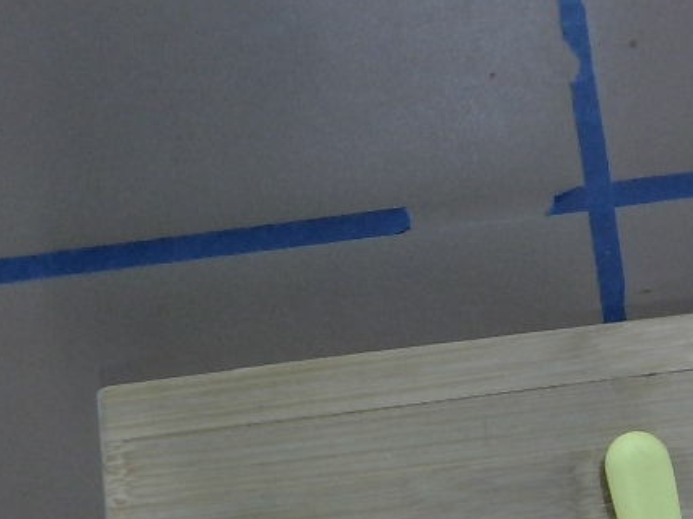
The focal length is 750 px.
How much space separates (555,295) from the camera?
0.28 meters

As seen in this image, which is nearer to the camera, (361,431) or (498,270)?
(361,431)

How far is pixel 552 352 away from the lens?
0.846 feet

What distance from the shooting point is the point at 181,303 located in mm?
287

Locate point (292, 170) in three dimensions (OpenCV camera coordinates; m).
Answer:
(-0.021, -0.034, 0.292)

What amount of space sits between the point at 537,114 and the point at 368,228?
7.8cm

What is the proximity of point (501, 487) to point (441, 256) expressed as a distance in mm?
87

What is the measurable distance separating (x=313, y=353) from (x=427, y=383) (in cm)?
4.6

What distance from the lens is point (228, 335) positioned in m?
0.28

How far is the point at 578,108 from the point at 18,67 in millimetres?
219

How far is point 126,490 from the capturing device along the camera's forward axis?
0.859 feet

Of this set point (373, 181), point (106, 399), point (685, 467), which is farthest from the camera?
point (373, 181)

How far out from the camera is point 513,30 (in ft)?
0.97

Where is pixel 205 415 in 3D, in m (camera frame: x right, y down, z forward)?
(-0.049, 0.055, 0.264)

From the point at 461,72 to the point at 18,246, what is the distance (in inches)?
7.20

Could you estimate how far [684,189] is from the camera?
0.916 ft

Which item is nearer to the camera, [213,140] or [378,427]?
[378,427]

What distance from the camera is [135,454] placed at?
0.26 metres

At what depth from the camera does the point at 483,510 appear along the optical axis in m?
0.25

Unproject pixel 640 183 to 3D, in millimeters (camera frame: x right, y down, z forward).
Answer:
(111, -29, 281)

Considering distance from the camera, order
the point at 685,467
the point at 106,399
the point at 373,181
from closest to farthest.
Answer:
the point at 685,467 → the point at 106,399 → the point at 373,181

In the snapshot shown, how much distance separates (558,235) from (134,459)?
0.17 m

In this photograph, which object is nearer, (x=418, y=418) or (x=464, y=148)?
(x=418, y=418)
